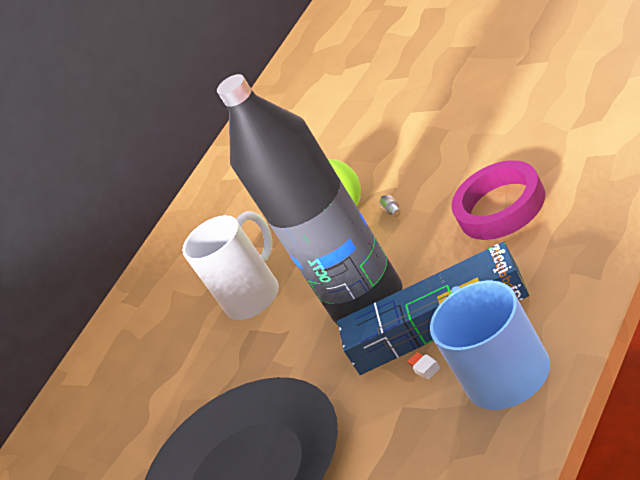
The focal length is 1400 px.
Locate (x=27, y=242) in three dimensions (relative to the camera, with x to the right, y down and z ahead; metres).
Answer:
(-0.386, 0.003, 1.851)

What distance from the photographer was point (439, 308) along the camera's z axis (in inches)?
52.82

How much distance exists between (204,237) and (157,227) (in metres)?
0.25

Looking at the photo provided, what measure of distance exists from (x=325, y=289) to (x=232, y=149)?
0.19 m

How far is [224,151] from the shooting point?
193.8cm

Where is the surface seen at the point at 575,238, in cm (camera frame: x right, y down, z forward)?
(26.6, -0.2, 146.1)

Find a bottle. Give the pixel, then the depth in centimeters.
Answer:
(305,202), 141.7 centimeters

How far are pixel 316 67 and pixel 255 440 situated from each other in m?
0.70

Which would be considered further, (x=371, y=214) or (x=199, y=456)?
(x=371, y=214)

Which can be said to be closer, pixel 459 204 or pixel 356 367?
pixel 356 367

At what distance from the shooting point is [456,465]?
1.30 metres

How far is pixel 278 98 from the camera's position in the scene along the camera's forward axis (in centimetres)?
197.6

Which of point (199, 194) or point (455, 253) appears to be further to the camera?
point (199, 194)

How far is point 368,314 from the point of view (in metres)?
1.46

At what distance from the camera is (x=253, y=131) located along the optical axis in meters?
1.38

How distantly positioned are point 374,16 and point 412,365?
0.75m

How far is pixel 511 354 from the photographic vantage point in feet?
4.24

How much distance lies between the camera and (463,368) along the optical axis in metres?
1.30
